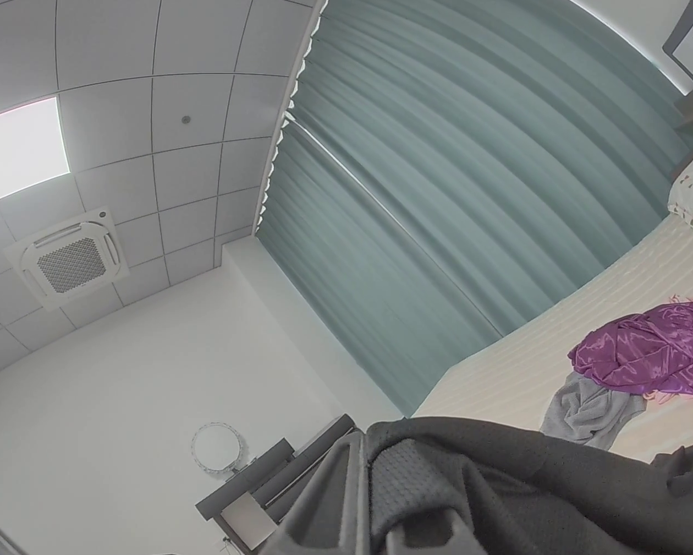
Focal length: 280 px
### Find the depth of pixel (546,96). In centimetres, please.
109.4 cm

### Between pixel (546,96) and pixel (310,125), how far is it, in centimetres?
178.8 cm

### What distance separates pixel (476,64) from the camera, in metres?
1.260 m

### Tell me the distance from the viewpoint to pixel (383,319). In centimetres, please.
252.4 cm

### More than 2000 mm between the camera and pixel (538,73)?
no

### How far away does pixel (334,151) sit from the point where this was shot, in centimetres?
220.2 cm

